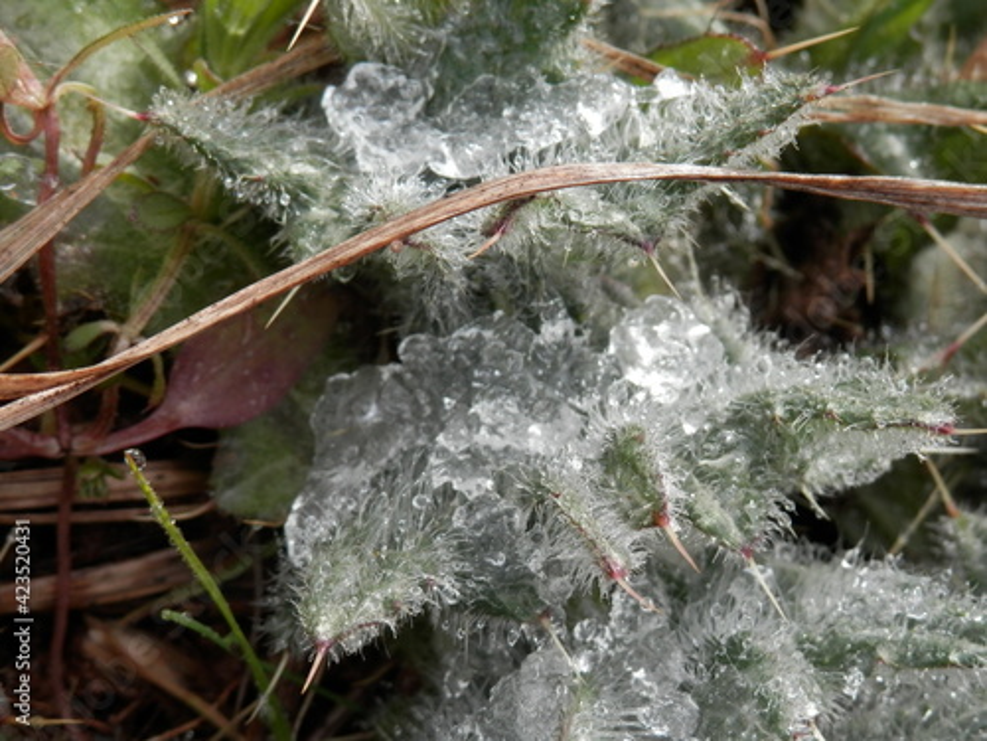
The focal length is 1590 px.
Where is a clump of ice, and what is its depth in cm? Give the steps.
Location: (464, 121)
Opposite edges: (330, 125), (622, 113)
Span in the image = √((622 − 330)² + (125 − 113)²) = 292 px
Actual span ≈ 2.3 cm
Distance from the camera = focal length × actual span / span in the image = 1590 × 2.3 / 292 = 12.5 cm
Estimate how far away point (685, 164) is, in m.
0.12
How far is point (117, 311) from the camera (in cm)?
13.3
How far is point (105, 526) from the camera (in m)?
0.14
